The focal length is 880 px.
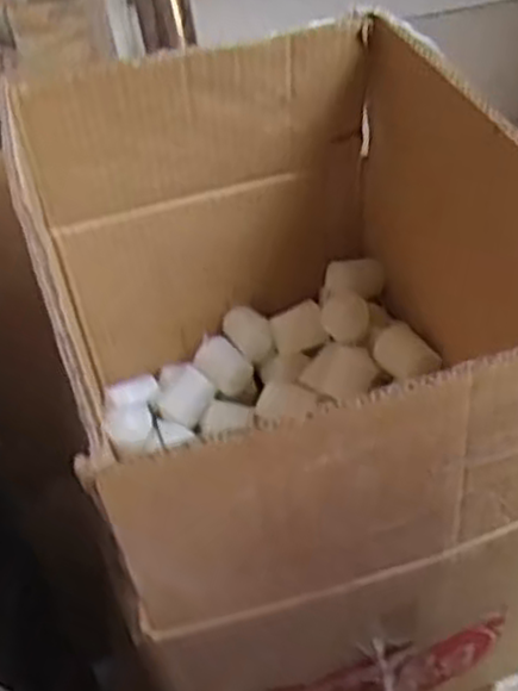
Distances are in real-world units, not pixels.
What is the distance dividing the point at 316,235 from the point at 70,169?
0.216 meters

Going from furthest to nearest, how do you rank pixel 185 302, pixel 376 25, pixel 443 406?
pixel 185 302 → pixel 376 25 → pixel 443 406

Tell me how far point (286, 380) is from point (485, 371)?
41.0 centimetres

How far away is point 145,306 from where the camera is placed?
0.766m

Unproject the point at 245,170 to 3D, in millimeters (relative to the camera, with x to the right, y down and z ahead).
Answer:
(-9, -135, 690)

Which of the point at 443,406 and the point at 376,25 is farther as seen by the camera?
the point at 376,25

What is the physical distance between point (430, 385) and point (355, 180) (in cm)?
40.6

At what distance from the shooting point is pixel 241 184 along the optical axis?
0.698 metres

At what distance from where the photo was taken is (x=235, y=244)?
0.741 meters

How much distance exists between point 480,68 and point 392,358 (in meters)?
1.018

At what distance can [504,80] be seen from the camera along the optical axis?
5.113ft

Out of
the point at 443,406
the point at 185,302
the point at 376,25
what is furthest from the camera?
the point at 185,302

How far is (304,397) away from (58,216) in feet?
0.785

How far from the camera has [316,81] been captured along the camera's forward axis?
64.2 centimetres

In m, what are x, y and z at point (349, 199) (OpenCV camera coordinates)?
(0.078, -0.122, 0.744)

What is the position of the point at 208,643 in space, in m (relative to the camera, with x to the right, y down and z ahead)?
(-0.024, 0.150, 0.436)

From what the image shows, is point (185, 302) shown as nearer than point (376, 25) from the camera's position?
No

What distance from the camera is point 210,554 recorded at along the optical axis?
1.296 feet

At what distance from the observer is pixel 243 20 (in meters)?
1.777

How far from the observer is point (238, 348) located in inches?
30.38

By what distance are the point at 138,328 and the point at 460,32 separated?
922 millimetres

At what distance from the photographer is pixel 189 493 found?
0.360 m
